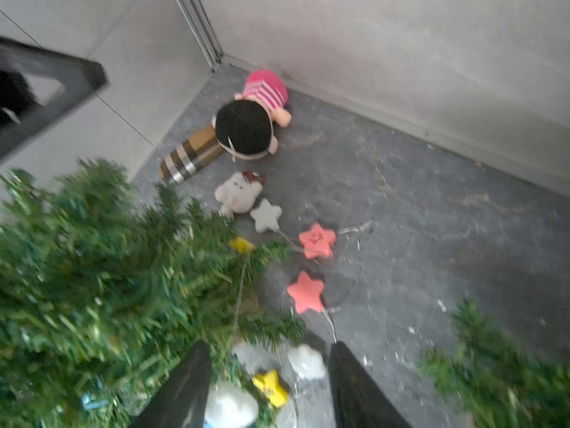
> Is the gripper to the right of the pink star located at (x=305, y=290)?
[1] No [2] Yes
1
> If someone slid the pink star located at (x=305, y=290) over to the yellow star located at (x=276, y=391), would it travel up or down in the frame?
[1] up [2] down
2
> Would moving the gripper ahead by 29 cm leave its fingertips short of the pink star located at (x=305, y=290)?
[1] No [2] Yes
1
